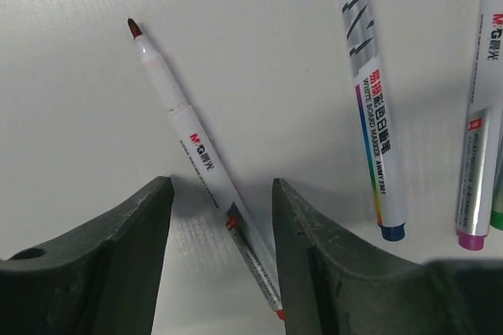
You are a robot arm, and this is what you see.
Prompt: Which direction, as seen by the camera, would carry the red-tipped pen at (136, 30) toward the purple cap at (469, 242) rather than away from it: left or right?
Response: right

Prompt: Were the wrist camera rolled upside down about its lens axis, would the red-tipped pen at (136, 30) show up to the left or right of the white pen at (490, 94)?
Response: right

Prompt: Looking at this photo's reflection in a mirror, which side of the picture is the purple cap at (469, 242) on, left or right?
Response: left

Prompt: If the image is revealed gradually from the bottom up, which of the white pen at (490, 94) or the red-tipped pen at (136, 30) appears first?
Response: the white pen

